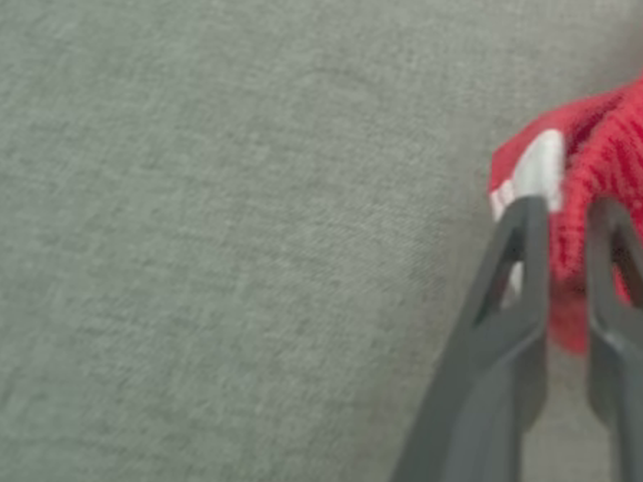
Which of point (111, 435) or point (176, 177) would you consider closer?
point (111, 435)

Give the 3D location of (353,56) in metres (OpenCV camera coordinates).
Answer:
(0.009, -0.050, 0.190)

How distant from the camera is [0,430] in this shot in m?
0.14

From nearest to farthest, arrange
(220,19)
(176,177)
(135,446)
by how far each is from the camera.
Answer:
1. (135,446)
2. (176,177)
3. (220,19)

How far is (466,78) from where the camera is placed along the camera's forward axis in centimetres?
18.9

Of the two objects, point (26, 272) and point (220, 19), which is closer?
point (26, 272)

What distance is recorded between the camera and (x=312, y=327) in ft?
0.50

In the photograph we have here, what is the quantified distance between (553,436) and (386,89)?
98mm

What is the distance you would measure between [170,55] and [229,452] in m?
0.10

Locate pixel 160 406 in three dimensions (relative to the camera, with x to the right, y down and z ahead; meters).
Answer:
(-0.028, 0.031, 0.146)

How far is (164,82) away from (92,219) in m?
0.04

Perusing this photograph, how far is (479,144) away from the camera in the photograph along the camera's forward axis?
0.18 m

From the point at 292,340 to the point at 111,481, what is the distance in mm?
39

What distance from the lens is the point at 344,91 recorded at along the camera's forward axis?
7.23 inches

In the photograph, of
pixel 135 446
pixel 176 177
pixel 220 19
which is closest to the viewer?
pixel 135 446

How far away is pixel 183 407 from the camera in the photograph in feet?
0.48

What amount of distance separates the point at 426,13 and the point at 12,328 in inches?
5.11

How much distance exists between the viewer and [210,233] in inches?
6.37

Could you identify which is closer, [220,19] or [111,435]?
[111,435]

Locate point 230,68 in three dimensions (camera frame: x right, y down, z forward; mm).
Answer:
(-21, -43, 185)

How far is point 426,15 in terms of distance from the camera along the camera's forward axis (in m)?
0.20

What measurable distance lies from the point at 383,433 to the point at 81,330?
61 mm

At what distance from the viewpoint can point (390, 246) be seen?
16.2 cm
